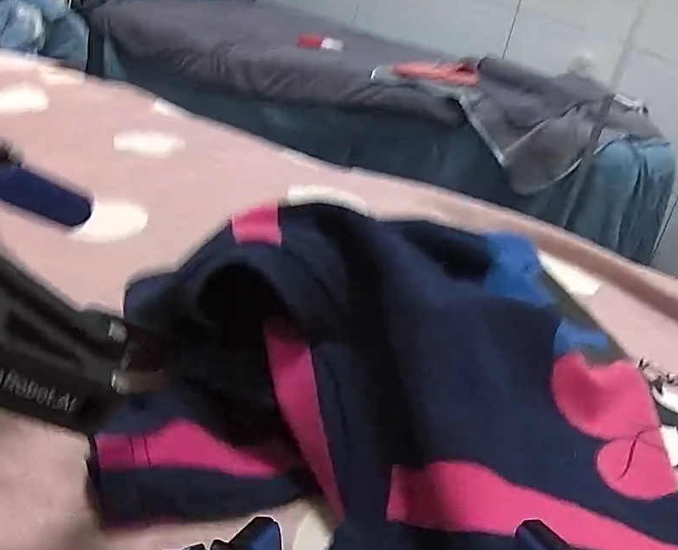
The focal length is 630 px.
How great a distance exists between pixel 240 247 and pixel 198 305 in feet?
0.090

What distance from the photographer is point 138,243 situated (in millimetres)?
417

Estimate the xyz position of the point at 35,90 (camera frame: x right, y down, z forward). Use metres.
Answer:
(-0.371, -0.236, 0.699)

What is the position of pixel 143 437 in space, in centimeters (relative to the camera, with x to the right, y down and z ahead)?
(-7.3, 5.8, 22.3)

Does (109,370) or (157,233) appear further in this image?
(157,233)

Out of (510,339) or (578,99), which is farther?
(578,99)

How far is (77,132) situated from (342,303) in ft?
1.557

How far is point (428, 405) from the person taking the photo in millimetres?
198

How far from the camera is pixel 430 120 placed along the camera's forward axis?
93.8 cm

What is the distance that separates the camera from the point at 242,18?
161.1cm

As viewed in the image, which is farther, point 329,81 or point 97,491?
point 329,81

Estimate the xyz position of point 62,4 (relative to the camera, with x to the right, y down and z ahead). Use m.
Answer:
(-0.461, -0.461, 0.925)

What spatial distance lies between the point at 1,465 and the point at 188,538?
0.086 m

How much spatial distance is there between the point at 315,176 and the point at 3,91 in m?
0.417

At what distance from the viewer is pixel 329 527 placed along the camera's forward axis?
22.1 centimetres

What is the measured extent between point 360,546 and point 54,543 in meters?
0.108

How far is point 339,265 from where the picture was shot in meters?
0.253

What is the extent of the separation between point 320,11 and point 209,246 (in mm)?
1916

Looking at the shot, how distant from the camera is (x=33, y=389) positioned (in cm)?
14.2

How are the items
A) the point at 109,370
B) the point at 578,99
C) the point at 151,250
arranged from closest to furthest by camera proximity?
the point at 109,370, the point at 151,250, the point at 578,99

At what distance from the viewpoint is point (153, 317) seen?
261 mm

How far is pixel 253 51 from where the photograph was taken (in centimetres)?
122.4

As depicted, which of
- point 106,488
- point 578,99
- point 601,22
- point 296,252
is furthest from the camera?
point 601,22
